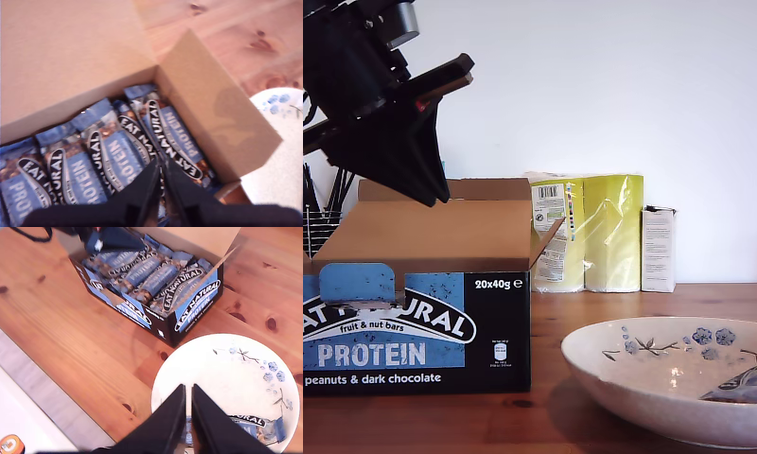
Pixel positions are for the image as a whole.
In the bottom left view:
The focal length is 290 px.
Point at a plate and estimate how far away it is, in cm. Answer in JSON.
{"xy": [218, 369], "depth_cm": 44.3}
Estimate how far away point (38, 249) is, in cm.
67.3
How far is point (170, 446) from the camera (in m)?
0.084
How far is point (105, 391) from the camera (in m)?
0.453
